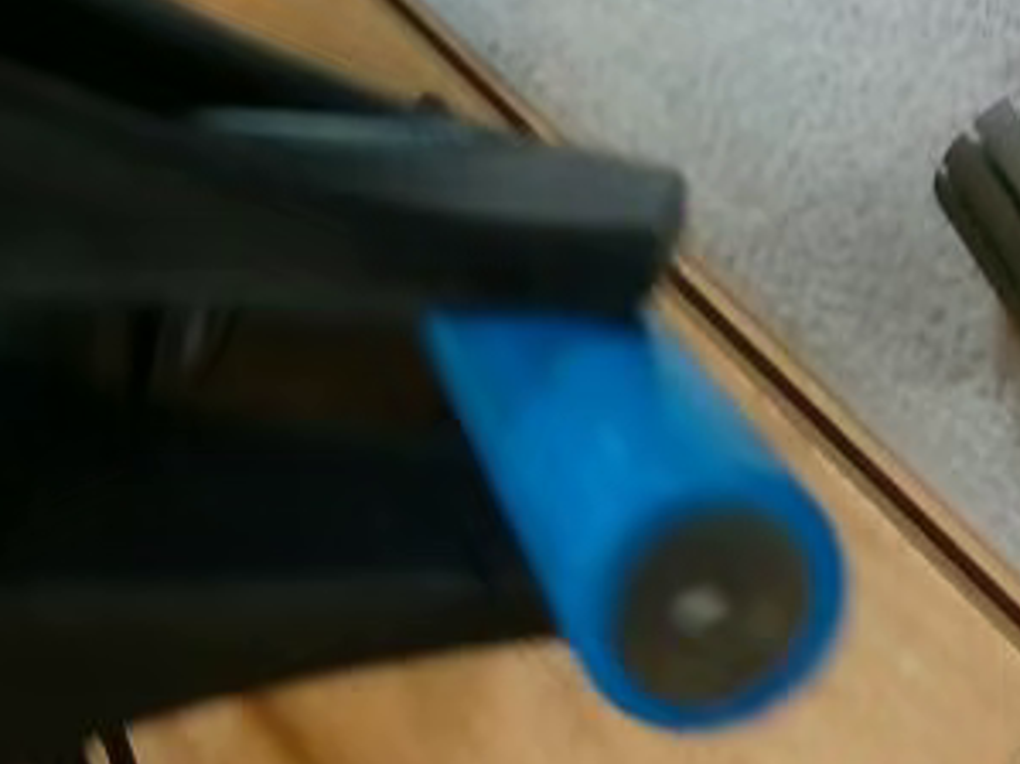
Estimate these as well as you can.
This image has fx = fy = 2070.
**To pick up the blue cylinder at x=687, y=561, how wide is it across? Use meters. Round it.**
approx. 0.02 meters

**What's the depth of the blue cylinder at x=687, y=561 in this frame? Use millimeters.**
approx. 131 millimeters

